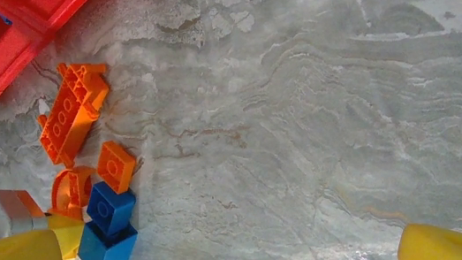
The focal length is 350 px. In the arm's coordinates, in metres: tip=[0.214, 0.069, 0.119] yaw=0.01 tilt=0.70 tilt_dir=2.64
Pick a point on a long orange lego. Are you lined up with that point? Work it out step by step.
Long orange lego: pixel (82, 91)
Where the gripper would land if lowered vertically: (351, 159)
Error right in the image ≈ -0.204 m
Error up in the image ≈ 0.034 m
Image right, in the arm's axes = (cos(yaw), sin(yaw)) = (cos(0.01), sin(0.01)) = (1.000, 0.010)
Image up, in the arm's axes = (-sin(yaw), cos(yaw)) = (-0.010, 1.000)
Move = error right · image right + error up · image up = -0.204 · (1.000, 0.010) + 0.034 · (-0.010, 1.000) = (-0.204, 0.032) m
Target = tip + move = (0.214, 0.069) + (-0.204, 0.032) = (0.010, 0.101) m
Distance to move = √((-0.204)² + 0.032²) = 0.206 m
Lined up (within 0.02 m)? 0.206 ≥ 0.02, so no
